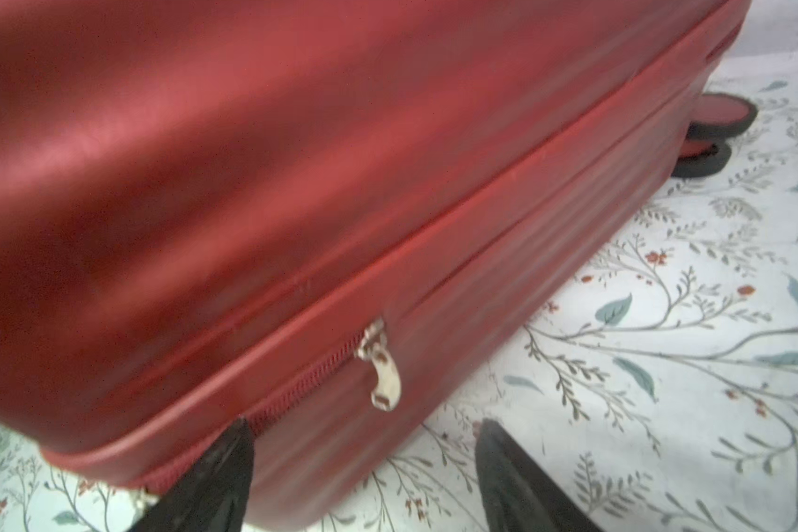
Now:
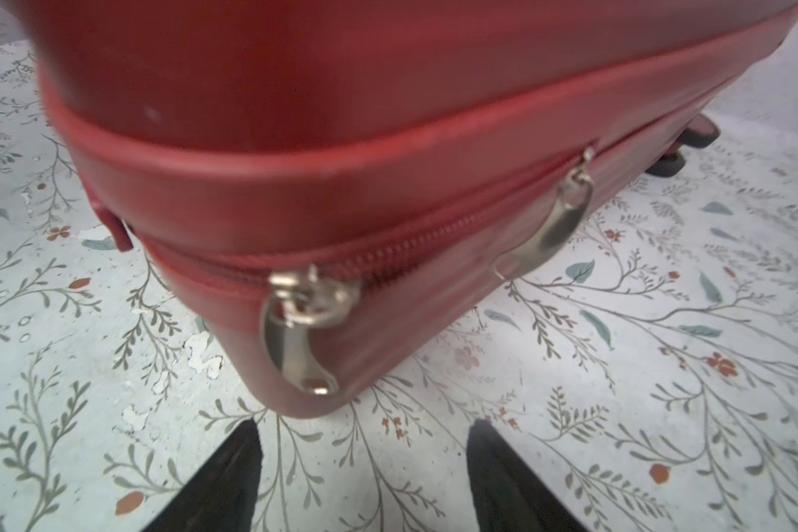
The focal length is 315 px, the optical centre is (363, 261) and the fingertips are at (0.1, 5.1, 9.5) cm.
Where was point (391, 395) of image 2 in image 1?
[413, 476]
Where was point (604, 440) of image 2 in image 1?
[646, 514]
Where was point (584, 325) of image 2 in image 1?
[619, 376]
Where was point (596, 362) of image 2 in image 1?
[634, 419]
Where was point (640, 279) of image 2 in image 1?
[695, 306]
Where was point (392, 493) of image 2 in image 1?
out of view
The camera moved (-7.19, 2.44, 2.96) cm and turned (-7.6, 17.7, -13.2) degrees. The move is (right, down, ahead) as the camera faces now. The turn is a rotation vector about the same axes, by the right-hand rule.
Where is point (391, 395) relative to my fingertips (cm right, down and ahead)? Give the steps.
Same point in image 1: (413, 476)
Lens distortion: small
With the camera's turn undone = (413, 476) rotated by (7.6, -17.7, 13.2) degrees = (272, 418)
Disparity in x = 272 - 391 = -119 px
Pixels from centre = 272 - 363 = -91 px
Depth = (focal length · move right - pixels from centre · move ahead) / disparity = (315 · (-7.19) - (-91) · 2.96) / (-119) = (-2264.85 - (-269.36)) / (-119) = -1995.49 / (-119) = 16.8 cm
Right of the camera ≈ 1.5 cm
Down from the camera ≈ 6.6 cm
From the fingertips = (right, down, depth) - fingertips = (1.5, 6.6, 16.8) - (0.1, 5.1, 9.5) = (1.4, 1.5, 7.3) cm
Between the fingers? no
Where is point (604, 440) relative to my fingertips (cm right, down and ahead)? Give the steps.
Same point in image 1: (646, 514)
Lens distortion: small
With the camera's turn undone = (646, 514) rotated by (7.6, -17.7, 13.2) degrees = (448, 453)
Disparity in x = 448 - 604 = -156 px
Pixels from centre = 448 - 363 = 85 px
Depth = (focal length · move right - pixels from centre · move ahead) / disparity = (315 · (-7.19) - 85 · 2.96) / (-156) = (-2264.85 - 251.6) / (-156) = -2516.45 / (-156) = 16.1 cm
Right of the camera ≈ 12.3 cm
Down from the camera ≈ 8.6 cm
From the fingertips = (right, down, depth) - fingertips = (12.3, 8.6, 16.1) - (0.1, 5.1, 9.5) = (12.2, 3.5, 6.6) cm
Between the fingers? no
